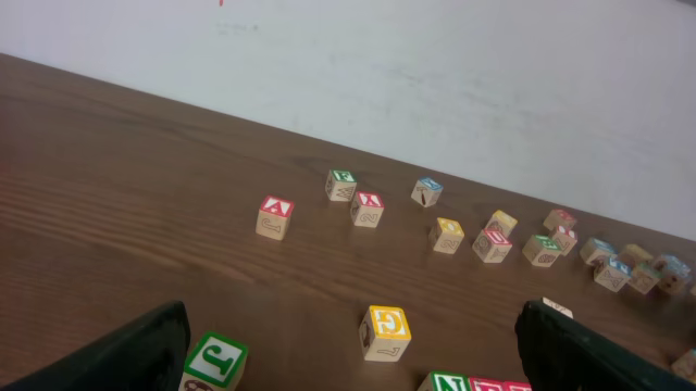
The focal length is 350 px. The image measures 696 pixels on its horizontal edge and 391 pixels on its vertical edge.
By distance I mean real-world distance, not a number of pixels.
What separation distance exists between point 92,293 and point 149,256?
51 millimetres

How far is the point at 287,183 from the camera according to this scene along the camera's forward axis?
0.472 meters

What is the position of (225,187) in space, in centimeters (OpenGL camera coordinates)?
(-15.0, 1.1, -42.5)

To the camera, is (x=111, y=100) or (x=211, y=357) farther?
(x=111, y=100)

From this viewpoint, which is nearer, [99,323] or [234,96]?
[99,323]

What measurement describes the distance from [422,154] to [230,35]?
0.370m

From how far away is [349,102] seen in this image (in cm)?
58.8

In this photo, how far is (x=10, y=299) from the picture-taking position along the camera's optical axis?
24.2 centimetres

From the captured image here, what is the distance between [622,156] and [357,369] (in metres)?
0.641

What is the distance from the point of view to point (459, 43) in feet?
1.780

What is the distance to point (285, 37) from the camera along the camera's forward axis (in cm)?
54.0

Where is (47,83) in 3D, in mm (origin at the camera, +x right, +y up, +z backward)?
(-449, 168, -518)

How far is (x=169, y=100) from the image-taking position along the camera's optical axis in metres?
0.583

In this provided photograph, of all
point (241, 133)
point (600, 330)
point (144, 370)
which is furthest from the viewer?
point (241, 133)

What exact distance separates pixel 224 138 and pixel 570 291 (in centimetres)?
51.7

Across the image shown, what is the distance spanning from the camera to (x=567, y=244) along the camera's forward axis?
50.8 centimetres

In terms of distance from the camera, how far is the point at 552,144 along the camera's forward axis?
62.2 cm

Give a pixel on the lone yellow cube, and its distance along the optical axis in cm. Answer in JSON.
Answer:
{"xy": [387, 332], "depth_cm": 27.1}
